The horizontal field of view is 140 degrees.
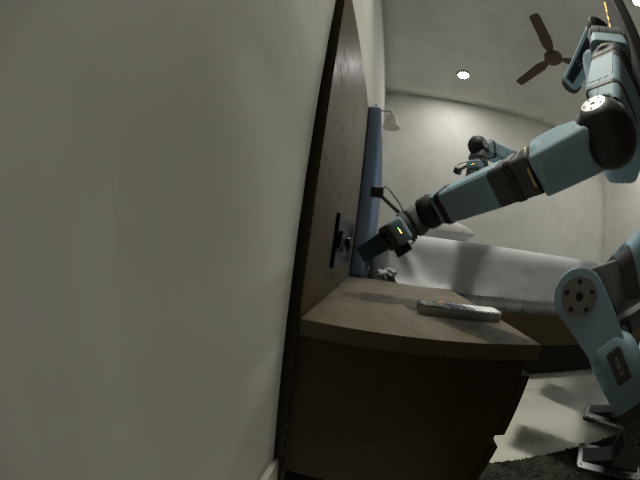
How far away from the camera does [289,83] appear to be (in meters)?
0.248

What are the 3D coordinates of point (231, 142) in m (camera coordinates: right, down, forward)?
(-0.064, -0.071, 0.173)

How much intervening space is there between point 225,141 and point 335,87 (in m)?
0.287

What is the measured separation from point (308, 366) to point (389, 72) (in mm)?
3529

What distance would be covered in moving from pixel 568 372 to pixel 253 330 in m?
1.476

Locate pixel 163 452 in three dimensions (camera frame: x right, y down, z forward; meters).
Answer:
(-0.107, 0.145, 0.113)

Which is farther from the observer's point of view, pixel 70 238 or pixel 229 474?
pixel 229 474

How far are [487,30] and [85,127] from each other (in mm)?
3082

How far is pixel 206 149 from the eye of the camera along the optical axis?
148 millimetres

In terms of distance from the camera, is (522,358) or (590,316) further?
(590,316)

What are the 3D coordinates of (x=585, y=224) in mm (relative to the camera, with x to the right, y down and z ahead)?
(4056, -237, 2511)

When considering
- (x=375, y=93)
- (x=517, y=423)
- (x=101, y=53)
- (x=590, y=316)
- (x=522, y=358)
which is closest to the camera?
(x=101, y=53)

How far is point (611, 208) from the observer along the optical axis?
2186 mm

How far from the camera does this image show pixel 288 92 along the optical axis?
25.0 cm

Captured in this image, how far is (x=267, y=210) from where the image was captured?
9.87 inches

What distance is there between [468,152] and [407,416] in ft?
11.814

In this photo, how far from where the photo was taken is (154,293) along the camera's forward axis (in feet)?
0.394

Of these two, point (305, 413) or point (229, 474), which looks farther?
point (305, 413)

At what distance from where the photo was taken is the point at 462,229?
115.7 cm

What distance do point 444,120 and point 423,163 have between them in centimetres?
75.7

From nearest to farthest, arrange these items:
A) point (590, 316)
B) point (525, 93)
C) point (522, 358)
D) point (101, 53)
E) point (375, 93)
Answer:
point (101, 53)
point (522, 358)
point (590, 316)
point (375, 93)
point (525, 93)

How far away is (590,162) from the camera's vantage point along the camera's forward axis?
0.652 ft

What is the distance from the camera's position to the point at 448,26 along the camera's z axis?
175.5 cm
